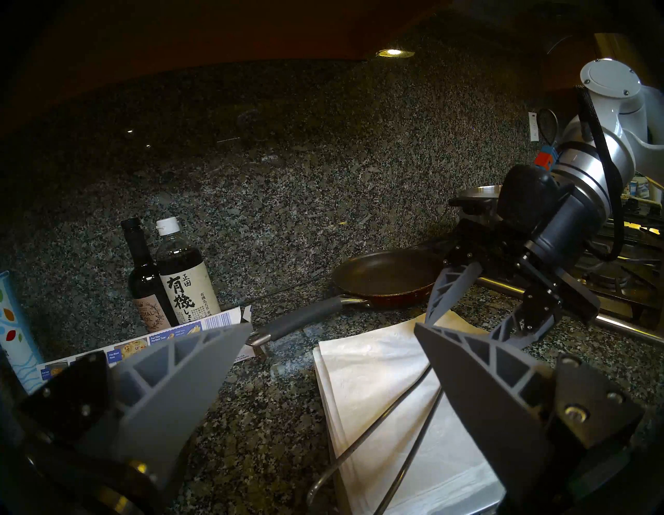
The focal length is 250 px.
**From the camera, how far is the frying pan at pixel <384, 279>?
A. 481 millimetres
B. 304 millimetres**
A.

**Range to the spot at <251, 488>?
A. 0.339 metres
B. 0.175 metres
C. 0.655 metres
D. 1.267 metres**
B.

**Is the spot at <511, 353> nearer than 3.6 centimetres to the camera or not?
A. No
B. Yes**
A.

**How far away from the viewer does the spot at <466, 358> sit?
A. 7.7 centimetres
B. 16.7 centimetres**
A.

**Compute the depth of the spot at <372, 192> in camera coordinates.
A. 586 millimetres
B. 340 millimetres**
A.

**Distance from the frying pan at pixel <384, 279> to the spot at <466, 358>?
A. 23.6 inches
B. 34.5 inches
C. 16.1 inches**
C.

